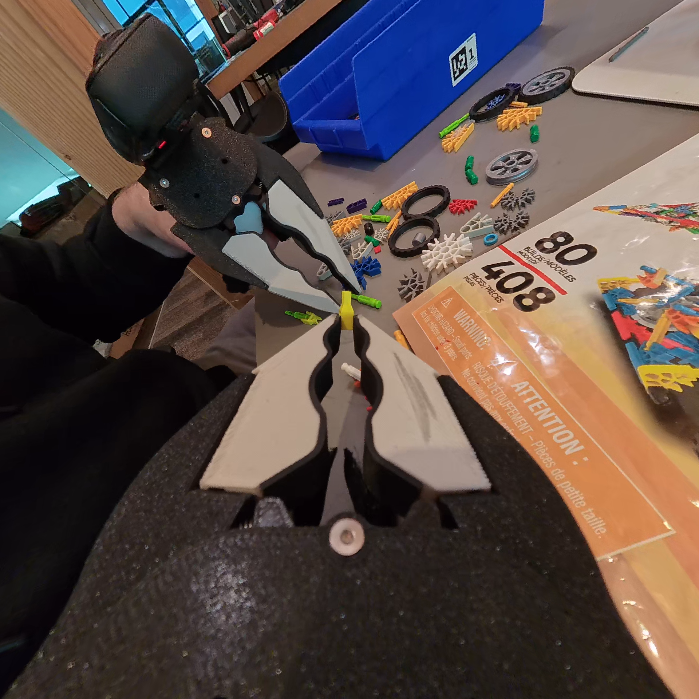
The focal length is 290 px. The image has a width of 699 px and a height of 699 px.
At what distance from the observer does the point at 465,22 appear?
0.31 metres

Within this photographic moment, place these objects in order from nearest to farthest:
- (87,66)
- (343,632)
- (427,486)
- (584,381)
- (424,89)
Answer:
(343,632) < (427,486) < (584,381) < (424,89) < (87,66)

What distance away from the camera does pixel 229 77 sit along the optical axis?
61.0 cm

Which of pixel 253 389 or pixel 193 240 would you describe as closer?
pixel 253 389

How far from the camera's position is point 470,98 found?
350 mm

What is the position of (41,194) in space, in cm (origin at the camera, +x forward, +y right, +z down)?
(228.3, -239.9, -120.6)

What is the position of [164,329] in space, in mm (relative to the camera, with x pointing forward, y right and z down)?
(2164, -1366, -149)

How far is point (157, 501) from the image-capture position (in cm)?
6.0

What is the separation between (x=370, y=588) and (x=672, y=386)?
0.15 metres

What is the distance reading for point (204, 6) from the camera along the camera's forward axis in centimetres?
331.1

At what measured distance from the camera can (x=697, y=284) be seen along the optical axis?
136 millimetres

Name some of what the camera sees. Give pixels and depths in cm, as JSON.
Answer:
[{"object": "blue bin", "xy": [397, 94], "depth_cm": 31.9}, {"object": "small yellow connector", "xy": [346, 307], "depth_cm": 14.6}]

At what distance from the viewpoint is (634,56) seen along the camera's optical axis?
248mm

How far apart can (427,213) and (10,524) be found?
13.31 inches

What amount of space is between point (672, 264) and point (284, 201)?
9.02 inches

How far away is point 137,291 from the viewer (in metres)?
0.33

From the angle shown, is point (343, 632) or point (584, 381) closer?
point (343, 632)

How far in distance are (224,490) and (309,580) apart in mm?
27
